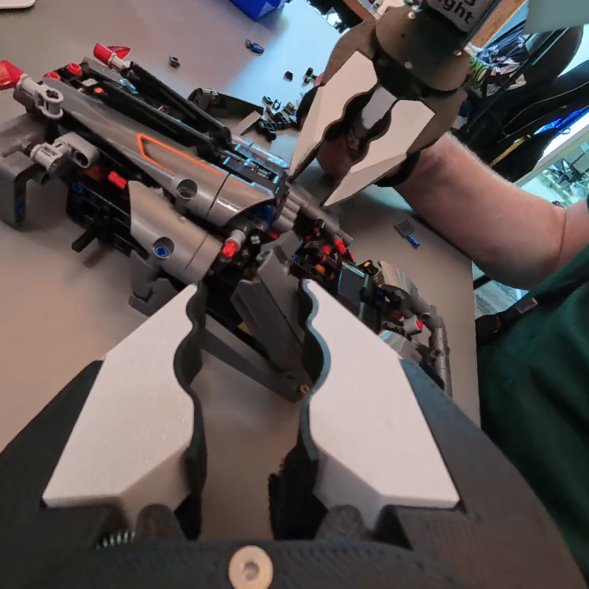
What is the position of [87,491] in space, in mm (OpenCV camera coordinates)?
(-36, 35, 56)

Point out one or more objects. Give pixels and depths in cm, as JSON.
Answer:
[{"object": "grey panel sub-assembly", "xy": [269, 324], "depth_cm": 14.9}]

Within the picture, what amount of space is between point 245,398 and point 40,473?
0.397 feet

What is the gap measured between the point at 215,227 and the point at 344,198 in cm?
10.8

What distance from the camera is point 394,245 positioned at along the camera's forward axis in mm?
369

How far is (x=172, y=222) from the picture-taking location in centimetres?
14.8

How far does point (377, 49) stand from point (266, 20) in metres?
0.34

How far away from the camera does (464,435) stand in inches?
2.97

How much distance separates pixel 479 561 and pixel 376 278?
7.53 inches

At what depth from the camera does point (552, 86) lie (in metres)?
1.83

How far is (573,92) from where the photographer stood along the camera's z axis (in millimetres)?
1801

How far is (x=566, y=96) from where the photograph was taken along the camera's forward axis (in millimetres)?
1817

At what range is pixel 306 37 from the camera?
0.58 meters

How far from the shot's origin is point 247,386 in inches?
7.07

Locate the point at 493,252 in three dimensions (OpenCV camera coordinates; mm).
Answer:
(222, -44, 447)
